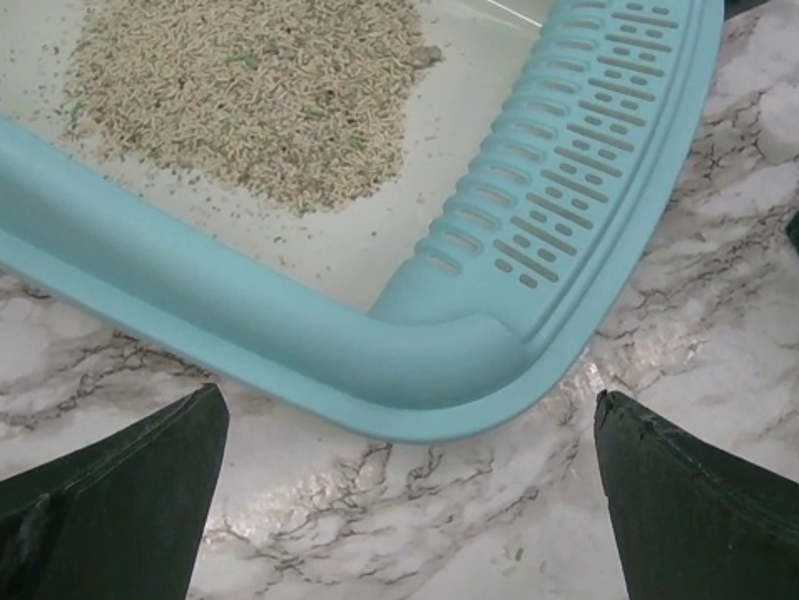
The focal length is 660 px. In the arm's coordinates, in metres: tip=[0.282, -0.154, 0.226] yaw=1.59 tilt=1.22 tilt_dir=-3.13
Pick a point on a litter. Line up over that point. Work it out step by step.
Litter: at (248, 66)
Where the gripper would land: (411, 493)
Error right in the image ≈ -0.104 m
Error up in the image ≈ 0.254 m
Image right, in the arm's axes = (cos(yaw), sin(yaw)) = (cos(1.59), sin(1.59)) = (-0.019, 1.000)
Image up, in the arm's axes = (-sin(yaw), cos(yaw)) = (-1.000, -0.019)
Move = error right * image right + error up * image up = -0.104 * (-0.019, 1.000) + 0.254 * (-1.000, -0.019) = (-0.252, -0.109) m
Target = tip + move = (0.282, -0.154) + (-0.252, -0.109) = (0.030, -0.263) m
Distance to move = sqrt((-0.252)^2 + (-0.109)^2) = 0.275 m
Lined up to begin with (within 0.02 m)? 0.275 >= 0.02, so no
